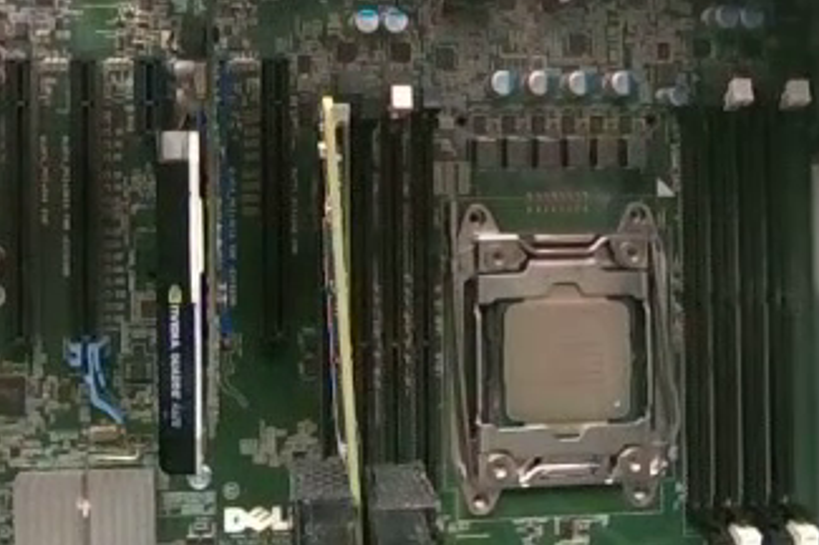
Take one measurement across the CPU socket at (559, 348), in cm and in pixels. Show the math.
True span ≈ 8.3 cm
Edge pixels: (554, 237), (566, 486)
Apparent span = √((566 - 554)² + (486 - 237)²) = 249 px
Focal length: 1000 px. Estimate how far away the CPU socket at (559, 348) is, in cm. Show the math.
Distance from the camera = focal length · true span / apparent span = 1000 · 8.3 / 249 = 33.3 cm
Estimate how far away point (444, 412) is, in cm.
33.2
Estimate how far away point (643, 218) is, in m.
0.341
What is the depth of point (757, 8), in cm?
34.5
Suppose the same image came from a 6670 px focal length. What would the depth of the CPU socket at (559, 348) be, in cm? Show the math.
Distance from the camera = focal length · true span / apparent span = 6670 · 8.3 / 249 = 222.3 cm
